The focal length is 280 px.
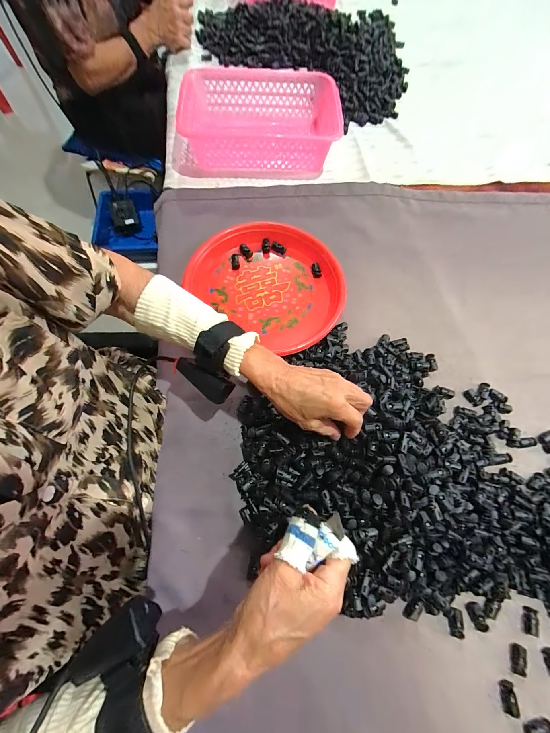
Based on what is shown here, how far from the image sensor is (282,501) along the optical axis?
0.333 metres

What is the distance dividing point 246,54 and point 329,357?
910mm

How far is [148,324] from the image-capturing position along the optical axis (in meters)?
0.310

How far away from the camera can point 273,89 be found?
2.073 ft

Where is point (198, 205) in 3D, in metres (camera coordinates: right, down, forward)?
(-0.151, -0.312, 0.569)

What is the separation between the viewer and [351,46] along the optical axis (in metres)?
0.736

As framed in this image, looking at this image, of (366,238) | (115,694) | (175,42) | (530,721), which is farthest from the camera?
(175,42)

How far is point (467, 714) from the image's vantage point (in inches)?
11.32

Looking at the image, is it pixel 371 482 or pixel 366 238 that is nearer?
pixel 371 482

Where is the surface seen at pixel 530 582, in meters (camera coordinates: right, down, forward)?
(0.309, 0.263, 0.331)

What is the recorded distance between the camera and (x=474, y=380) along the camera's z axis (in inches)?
17.28

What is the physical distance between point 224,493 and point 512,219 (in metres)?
0.728

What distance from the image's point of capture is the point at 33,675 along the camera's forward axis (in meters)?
0.204

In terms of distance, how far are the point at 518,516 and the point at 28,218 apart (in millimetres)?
609

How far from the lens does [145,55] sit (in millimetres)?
756

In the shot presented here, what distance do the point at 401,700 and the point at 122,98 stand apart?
132.0 centimetres

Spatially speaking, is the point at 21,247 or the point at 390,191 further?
the point at 390,191

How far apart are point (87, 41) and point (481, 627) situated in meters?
1.323

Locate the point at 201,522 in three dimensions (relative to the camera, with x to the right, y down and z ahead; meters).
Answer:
(-0.093, 0.199, 0.346)

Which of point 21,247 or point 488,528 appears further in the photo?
point 488,528

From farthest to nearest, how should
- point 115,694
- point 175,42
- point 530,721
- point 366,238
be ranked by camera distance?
1. point 175,42
2. point 366,238
3. point 530,721
4. point 115,694

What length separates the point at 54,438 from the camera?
244 millimetres

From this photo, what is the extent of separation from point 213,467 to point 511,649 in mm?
409
